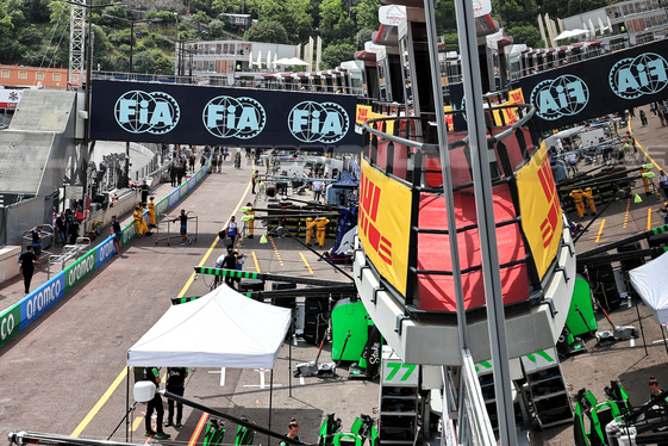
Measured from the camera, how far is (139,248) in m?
32.6

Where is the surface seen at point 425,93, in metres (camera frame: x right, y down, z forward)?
(3.07, -4.28, 24.08)

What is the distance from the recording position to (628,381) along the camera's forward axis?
1458 centimetres

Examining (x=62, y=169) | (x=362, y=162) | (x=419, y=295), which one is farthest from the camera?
(x=62, y=169)

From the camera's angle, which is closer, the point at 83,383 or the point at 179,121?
the point at 83,383

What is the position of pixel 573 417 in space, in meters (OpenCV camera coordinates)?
(3.83, 3.11, 11.55)

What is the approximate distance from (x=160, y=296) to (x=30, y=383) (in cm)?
679

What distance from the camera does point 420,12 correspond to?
17.0 meters

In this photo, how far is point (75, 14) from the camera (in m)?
51.8

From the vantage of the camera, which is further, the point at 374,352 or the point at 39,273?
the point at 39,273

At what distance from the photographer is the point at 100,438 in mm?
15740

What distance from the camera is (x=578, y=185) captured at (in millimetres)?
30765

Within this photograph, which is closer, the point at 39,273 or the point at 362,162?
the point at 362,162

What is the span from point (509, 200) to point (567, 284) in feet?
5.43

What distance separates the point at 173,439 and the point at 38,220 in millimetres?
19865

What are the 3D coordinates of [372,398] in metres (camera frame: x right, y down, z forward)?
(0.93, 3.73, 16.46)

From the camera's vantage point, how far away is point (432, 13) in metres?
4.27

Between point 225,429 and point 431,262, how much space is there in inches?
300

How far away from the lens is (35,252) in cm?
2920

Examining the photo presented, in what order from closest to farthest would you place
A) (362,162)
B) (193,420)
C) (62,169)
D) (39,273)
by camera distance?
1. (362,162)
2. (193,420)
3. (39,273)
4. (62,169)

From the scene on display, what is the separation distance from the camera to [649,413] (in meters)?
10.3

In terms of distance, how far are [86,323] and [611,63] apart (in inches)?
894

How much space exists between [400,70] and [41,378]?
628 inches
